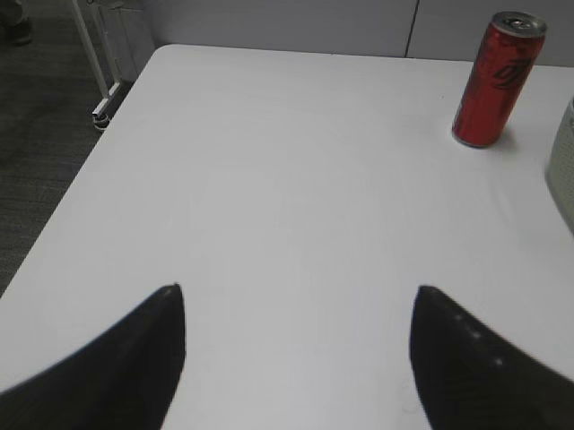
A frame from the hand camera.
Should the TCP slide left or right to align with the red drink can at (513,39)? right
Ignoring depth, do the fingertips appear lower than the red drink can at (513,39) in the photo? yes
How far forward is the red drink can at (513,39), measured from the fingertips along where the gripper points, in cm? 36.0
